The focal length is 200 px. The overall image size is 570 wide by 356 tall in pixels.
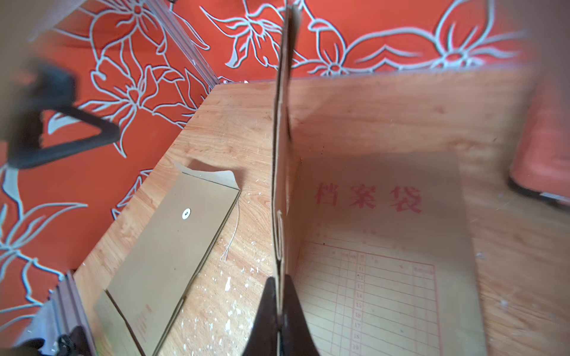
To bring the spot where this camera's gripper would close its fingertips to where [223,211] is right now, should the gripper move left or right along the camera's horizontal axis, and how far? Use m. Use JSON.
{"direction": "left", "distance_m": 0.118}

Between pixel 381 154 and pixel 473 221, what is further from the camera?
pixel 381 154

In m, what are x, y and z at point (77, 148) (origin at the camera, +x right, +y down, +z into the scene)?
(-0.181, -0.021, 0.179)

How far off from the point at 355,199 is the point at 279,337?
0.888ft

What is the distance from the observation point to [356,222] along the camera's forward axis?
0.29 m

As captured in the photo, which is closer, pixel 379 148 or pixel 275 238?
pixel 275 238

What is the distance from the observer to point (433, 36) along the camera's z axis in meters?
0.36

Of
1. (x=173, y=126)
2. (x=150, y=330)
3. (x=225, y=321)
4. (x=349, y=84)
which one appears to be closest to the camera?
(x=225, y=321)

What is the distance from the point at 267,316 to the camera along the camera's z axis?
0.07 meters

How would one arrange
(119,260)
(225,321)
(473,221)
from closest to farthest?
(473,221), (225,321), (119,260)

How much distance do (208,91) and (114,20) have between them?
12.77 inches

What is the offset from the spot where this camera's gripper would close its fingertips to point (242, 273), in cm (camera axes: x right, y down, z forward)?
(-6.3, 10.6, 24.1)

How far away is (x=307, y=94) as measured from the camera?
0.50m

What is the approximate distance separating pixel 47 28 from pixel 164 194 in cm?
44.0

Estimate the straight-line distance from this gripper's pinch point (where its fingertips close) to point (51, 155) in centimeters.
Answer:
22.1

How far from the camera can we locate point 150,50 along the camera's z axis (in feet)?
2.07

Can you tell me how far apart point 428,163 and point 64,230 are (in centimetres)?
87.1

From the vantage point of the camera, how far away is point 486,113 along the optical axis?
29.1 cm

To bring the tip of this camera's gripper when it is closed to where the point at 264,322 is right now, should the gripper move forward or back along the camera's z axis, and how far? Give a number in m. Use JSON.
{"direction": "back", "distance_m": 0.028}

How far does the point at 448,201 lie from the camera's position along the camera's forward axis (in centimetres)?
25.7

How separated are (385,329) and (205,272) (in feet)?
0.97

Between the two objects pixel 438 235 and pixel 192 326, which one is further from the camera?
pixel 192 326

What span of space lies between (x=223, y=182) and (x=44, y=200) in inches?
19.09

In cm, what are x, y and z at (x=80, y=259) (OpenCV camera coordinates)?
(-59.0, 23.8, 59.1)

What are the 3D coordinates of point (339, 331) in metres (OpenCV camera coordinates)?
(0.073, 0.178, 0.240)

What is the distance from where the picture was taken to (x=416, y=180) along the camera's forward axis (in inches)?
11.30

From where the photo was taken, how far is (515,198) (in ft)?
0.76
